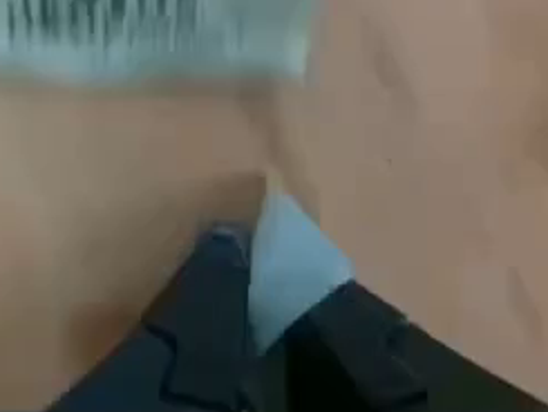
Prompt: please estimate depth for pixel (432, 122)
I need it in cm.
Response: 9.4

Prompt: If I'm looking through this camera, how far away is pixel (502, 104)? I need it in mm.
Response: 95

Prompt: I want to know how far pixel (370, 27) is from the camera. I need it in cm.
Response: 9.1

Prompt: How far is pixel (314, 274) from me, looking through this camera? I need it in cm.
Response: 9.0

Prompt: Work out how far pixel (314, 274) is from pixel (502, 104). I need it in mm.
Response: 32

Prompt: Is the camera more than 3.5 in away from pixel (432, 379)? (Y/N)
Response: N

